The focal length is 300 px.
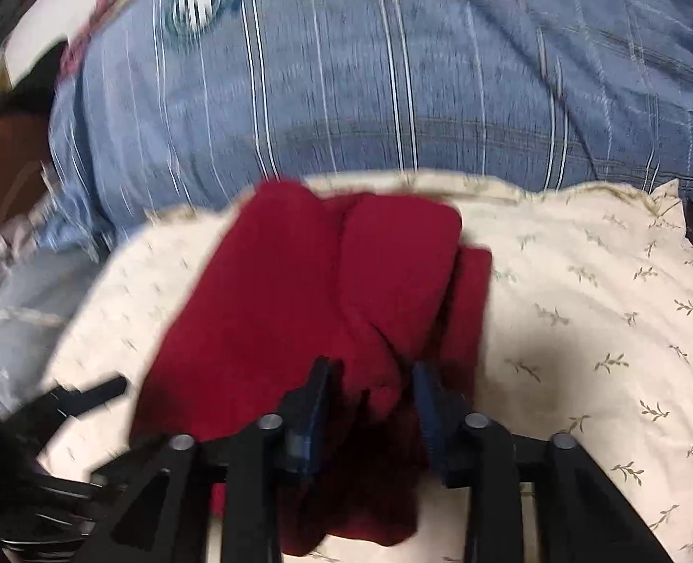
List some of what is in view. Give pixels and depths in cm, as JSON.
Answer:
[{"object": "red cloth", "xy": [315, 285], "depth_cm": 16.9}]

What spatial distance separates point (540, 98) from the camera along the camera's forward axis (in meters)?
0.20

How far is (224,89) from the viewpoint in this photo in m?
0.28

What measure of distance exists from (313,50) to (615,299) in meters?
0.36

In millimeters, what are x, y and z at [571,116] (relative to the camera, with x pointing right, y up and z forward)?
(214, 163, 197)

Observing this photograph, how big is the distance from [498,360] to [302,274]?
0.13 meters

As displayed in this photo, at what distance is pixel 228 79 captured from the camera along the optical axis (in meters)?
0.28

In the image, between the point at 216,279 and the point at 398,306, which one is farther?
the point at 216,279

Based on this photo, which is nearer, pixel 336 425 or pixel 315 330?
pixel 336 425

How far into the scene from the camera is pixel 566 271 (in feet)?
0.60

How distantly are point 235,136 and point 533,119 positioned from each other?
1.062 ft

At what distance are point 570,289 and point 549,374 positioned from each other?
73mm

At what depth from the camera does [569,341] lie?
15.0cm

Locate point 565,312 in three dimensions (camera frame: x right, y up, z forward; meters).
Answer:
(0.147, -0.021, 0.164)

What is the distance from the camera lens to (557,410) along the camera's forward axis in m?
0.13

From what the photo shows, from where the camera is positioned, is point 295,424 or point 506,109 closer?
point 295,424

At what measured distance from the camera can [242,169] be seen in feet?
1.09

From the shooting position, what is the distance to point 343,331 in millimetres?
146
